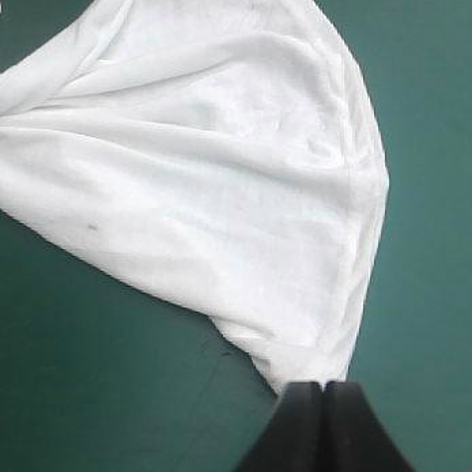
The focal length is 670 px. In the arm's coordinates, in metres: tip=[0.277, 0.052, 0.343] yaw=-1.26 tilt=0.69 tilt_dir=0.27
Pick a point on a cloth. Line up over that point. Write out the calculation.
Cloth: pixel (193, 163)
Where the gripper would land: (292, 464)
Gap right in the picture ≈ -0.067 m
Gap up in the picture ≈ 0.177 m
Picture right, in the arm's axes = (cos(yaw), sin(yaw)) = (cos(-1.26), sin(-1.26)) = (0.306, -0.952)
Picture up, in the arm's axes = (-sin(yaw), cos(yaw)) = (0.952, 0.306)
Move = gap right * picture right + gap up * picture up = -0.067 * (0.306, -0.952) + 0.177 * (0.952, 0.306) = (0.148, 0.118) m
Target = tip + move = (0.277, 0.052) + (0.148, 0.118) = (0.425, 0.170) m
Length of the move = sqrt(0.148^2 + 0.118^2) = 0.189 m
Already lined up (within 0.02 m)? 0.189 >= 0.02, so no
